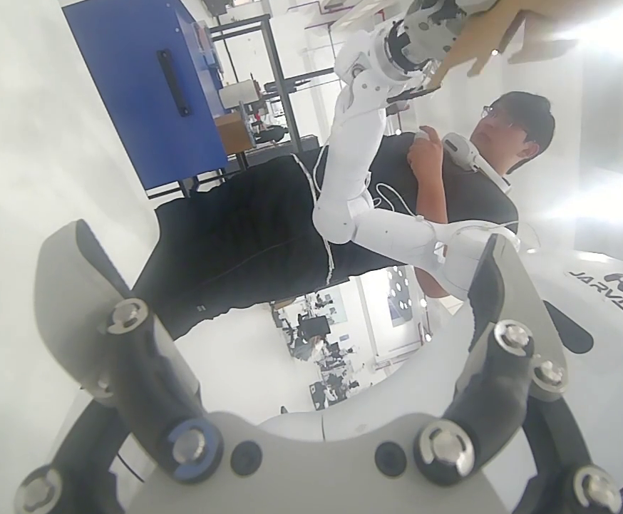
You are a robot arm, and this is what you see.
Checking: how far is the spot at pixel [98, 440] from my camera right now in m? 0.078
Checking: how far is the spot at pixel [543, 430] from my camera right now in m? 0.080
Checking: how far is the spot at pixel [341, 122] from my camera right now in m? 0.519
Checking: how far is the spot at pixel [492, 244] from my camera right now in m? 0.117
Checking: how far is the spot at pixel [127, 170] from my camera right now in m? 0.600
